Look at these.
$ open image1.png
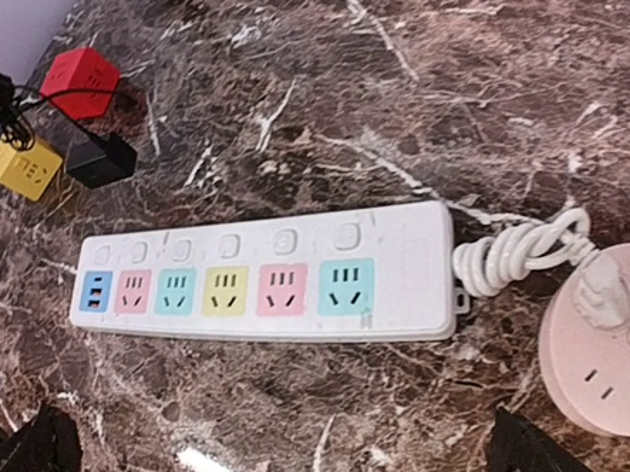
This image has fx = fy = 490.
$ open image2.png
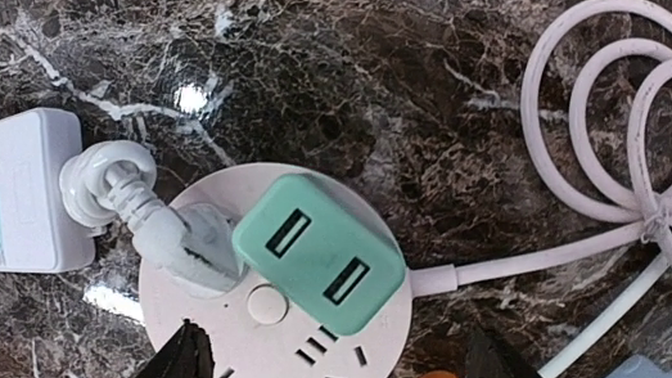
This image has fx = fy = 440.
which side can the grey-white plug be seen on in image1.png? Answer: Right.
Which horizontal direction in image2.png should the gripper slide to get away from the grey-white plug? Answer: Right.
